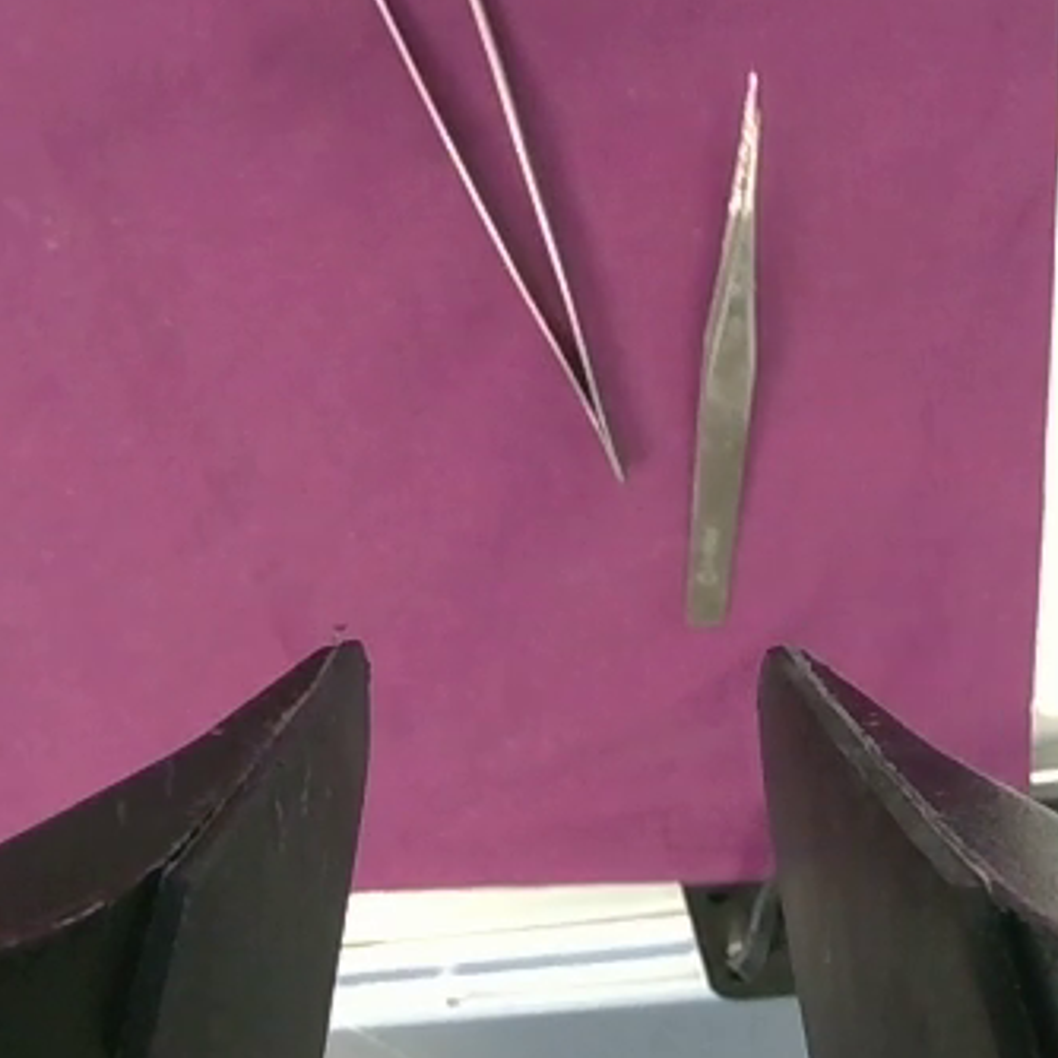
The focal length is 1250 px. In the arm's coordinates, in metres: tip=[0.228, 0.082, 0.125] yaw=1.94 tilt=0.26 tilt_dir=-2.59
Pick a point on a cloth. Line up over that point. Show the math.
Cloth: at (36, 346)
Going straight down, the gripper lands at: (595, 274)
Gap right in the image ≈ -0.116 m
Gap up in the image ≈ -0.018 m
Image right, in the arm's axes = (cos(yaw), sin(yaw)) = (cos(1.94), sin(1.94)) = (-0.361, 0.933)
Image up, in the arm's axes = (-sin(yaw), cos(yaw)) = (-0.933, -0.361)
Move = gap right × image right + gap up × image up = -0.116 × (-0.361, 0.933) + (-0.018) × (-0.933, -0.361) = (0.059, -0.102) m
Target = tip + move = (0.228, 0.082) + (0.059, -0.102) = (0.287, -0.020) m
Distance to move = √(0.059² + (-0.102)²) = 0.118 m
Already lined up (within 0.02 m)? 0.118 ≥ 0.02, so no
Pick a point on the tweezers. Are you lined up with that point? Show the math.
Tweezers: at (571, 356)
Going straight down, the gripper lands at: (595, 274)
Gap right in the image ≈ -0.005 m
Gap up in the image ≈ -0.018 m
Image right, in the arm's axes = (cos(yaw), sin(yaw)) = (cos(1.94), sin(1.94)) = (-0.361, 0.933)
Image up, in the arm's axes = (-sin(yaw), cos(yaw)) = (-0.933, -0.361)
Move = gap right × image right + gap up × image up = -0.005 × (-0.361, 0.933) + (-0.018) × (-0.933, -0.361) = (0.019, 0.002) m
Target = tip + move = (0.228, 0.082) + (0.019, 0.002) = (0.247, 0.084) m
Distance to move = √(0.019² + 0.002²) = 0.019 m
Lined up (within 0.02 m)? 0.019 < 0.02, so yes
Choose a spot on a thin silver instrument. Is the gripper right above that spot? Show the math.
Thin silver instrument: at (733, 308)
Going straight down, the gripper lands at: (595, 274)
Gap right in the image ≈ 0.027 m
Gap up in the image ≈ -0.007 m
Image right, in the arm's axes = (cos(yaw), sin(yaw)) = (cos(1.94), sin(1.94)) = (-0.361, 0.933)
Image up, in the arm's axes = (-sin(yaw), cos(yaw)) = (-0.933, -0.361)
Move = gap right × image right + gap up × image up = 0.027 × (-0.361, 0.933) + (-0.007) × (-0.933, -0.361) = (-0.003, 0.028) m
Target = tip + move = (0.228, 0.082) + (-0.003, 0.028) = (0.225, 0.110) m
Distance to move = √((-0.003)² + 0.028²) = 0.028 m
Lined up (within 0.02 m)? 0.028 ≥ 0.02, so no
